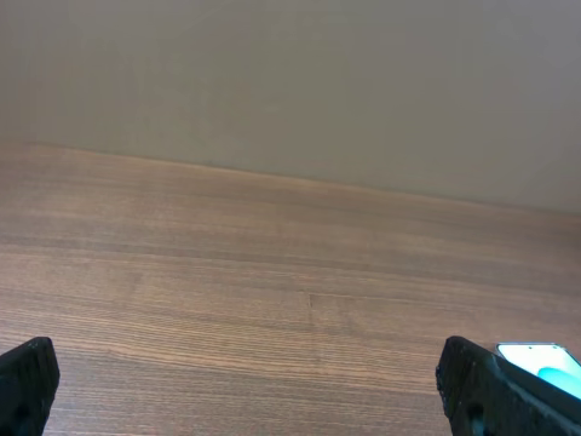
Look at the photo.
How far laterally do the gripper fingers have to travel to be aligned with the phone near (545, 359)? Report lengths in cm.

Right by 25.9 cm.

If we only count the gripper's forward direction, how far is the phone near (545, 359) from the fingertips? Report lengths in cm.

18.3 cm.

